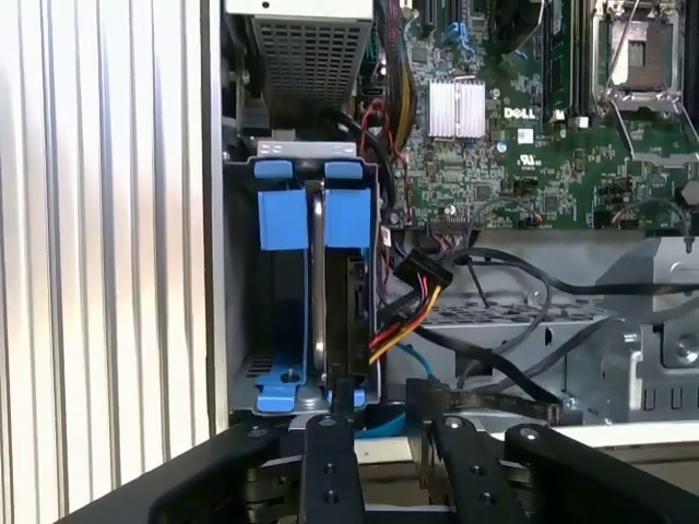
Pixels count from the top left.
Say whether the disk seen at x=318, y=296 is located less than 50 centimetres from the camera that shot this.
yes
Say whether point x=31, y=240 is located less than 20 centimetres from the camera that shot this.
no
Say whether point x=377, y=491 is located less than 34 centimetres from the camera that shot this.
yes
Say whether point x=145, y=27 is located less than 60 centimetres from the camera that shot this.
yes
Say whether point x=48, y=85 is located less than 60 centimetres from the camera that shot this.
yes
